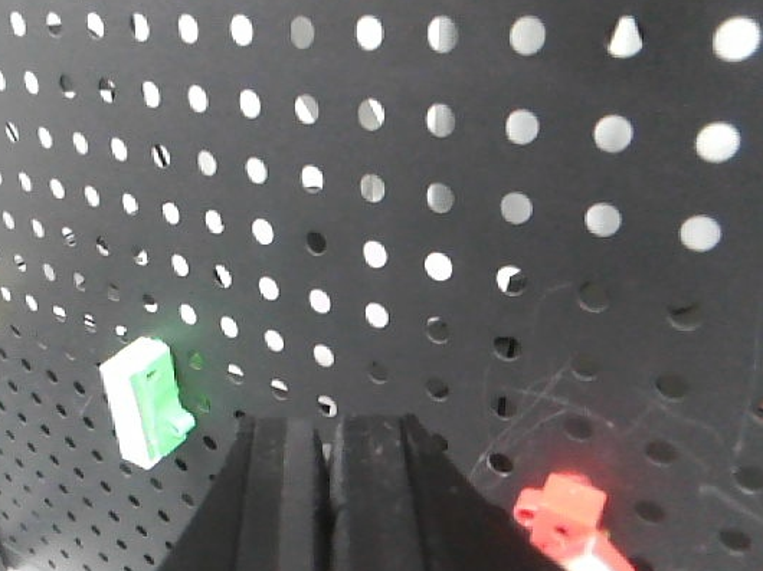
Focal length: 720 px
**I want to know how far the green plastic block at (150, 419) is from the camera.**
22.1 cm

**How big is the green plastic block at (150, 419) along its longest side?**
3.7 cm

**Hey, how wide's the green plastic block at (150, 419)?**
2.1 cm

